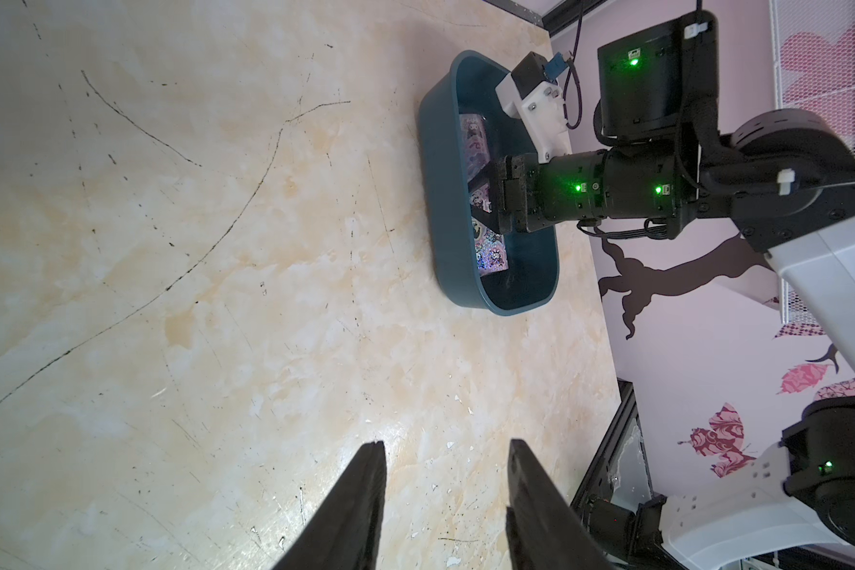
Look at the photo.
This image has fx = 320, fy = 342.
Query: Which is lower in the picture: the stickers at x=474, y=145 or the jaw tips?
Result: the jaw tips
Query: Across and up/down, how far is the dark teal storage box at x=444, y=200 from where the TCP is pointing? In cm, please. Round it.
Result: 0 cm right / 1 cm up
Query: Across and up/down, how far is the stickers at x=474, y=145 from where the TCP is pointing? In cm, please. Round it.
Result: 4 cm right / 5 cm up
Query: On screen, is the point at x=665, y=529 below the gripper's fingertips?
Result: yes
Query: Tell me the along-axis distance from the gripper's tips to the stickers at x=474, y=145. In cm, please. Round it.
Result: 35 cm
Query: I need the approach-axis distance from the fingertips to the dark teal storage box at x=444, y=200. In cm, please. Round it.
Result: 24 cm
